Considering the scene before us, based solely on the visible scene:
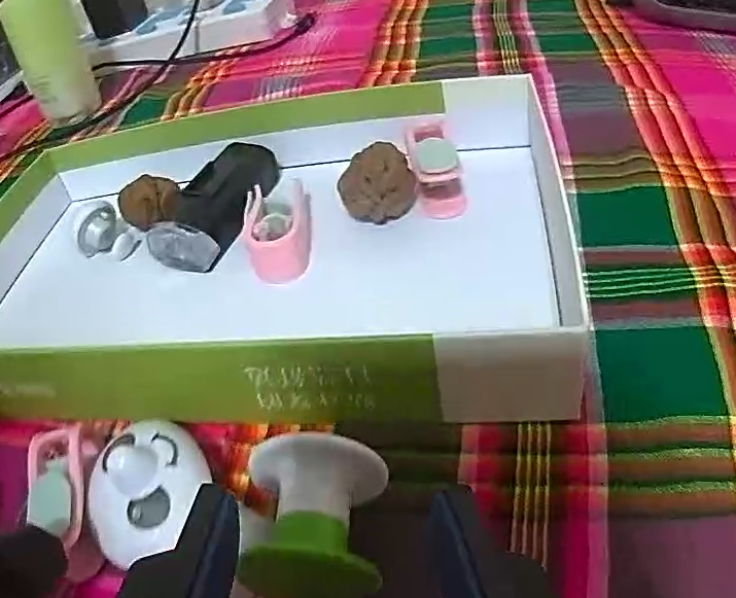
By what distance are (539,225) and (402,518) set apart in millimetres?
123

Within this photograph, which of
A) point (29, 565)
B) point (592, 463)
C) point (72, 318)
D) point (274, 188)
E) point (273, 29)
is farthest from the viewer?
point (273, 29)

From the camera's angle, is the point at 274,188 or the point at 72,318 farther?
the point at 274,188

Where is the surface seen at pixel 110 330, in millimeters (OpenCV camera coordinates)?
(-99, 11, 230)

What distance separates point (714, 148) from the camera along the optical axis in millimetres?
250

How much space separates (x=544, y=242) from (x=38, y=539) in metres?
0.185

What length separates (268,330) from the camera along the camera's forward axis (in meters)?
0.214

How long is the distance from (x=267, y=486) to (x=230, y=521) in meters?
0.039

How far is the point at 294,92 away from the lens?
1.162 ft

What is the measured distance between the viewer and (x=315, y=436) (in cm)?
14.0

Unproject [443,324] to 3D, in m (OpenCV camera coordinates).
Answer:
(0.024, 0.008, 0.201)

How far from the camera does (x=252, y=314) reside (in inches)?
8.73

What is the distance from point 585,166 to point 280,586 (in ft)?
0.672

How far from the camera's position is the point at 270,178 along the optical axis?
0.273 m

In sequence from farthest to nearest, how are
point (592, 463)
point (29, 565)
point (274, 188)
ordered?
point (274, 188) → point (592, 463) → point (29, 565)

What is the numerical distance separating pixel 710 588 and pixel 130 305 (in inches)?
8.67

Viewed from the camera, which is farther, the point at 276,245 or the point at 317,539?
the point at 276,245

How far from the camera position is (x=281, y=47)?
1.426 ft

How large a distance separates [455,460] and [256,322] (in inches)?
3.51

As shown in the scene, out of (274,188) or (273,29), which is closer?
(274,188)

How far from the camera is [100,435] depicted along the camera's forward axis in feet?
0.619

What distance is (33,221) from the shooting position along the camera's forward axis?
0.283 m

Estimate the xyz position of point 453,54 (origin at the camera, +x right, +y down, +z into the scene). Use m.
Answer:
(0.053, -0.150, 0.365)
